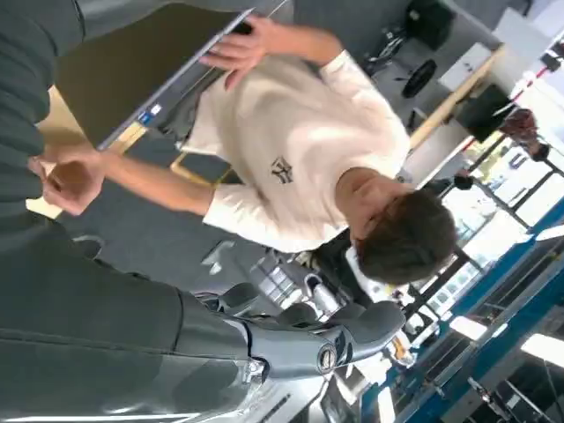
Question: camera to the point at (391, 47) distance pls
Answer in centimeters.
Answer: 285.2 centimeters.

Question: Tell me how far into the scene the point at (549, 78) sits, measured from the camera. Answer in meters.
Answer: I'd estimate 4.648 meters.

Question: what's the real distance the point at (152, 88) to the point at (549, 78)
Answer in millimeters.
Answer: Estimated: 5811 millimeters.

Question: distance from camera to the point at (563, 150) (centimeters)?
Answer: I'd say 468.7 centimeters.

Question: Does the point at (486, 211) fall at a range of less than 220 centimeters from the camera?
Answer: No.

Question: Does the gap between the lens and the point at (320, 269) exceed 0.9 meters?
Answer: Yes.

